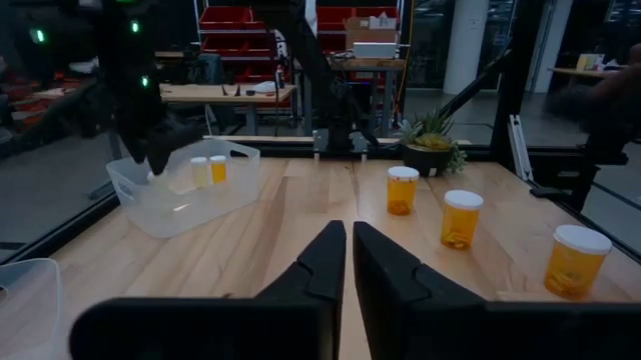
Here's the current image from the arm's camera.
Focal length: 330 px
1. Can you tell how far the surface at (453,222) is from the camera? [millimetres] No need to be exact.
409
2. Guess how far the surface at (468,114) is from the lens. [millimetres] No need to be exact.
5180
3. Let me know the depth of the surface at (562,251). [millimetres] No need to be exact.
330
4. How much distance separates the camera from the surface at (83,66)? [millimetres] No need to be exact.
322
